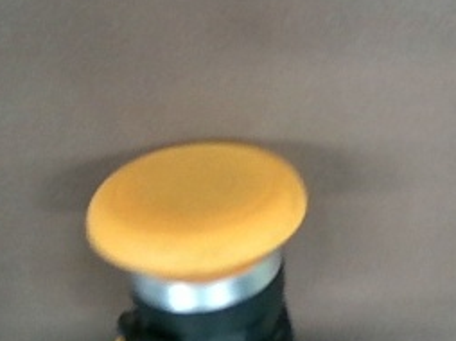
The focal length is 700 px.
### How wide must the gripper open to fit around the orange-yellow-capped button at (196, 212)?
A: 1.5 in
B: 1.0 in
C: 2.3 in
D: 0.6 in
A

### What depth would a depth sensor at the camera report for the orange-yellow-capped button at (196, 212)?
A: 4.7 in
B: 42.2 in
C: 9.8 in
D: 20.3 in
A

